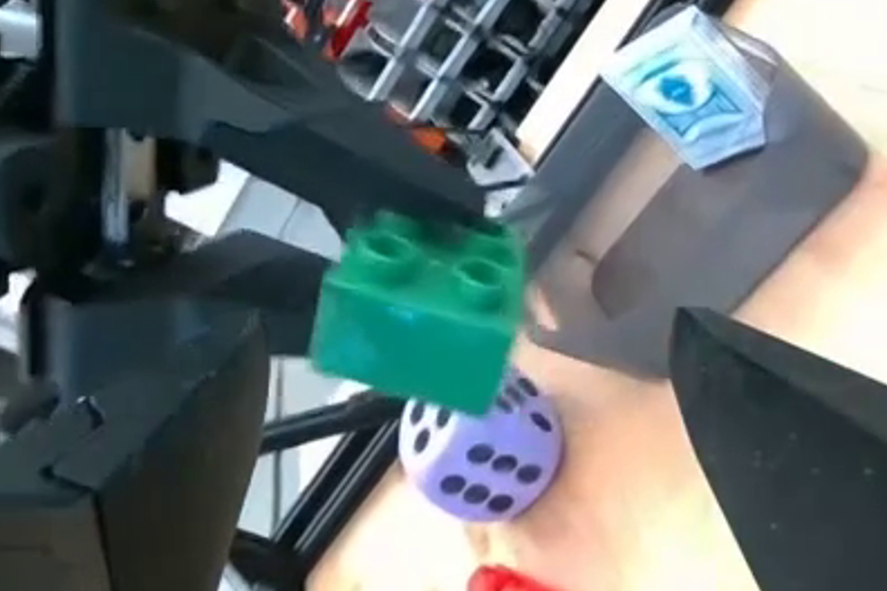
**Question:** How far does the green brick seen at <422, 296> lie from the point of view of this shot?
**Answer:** ~4.7 inches

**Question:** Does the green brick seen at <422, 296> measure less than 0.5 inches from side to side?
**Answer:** No

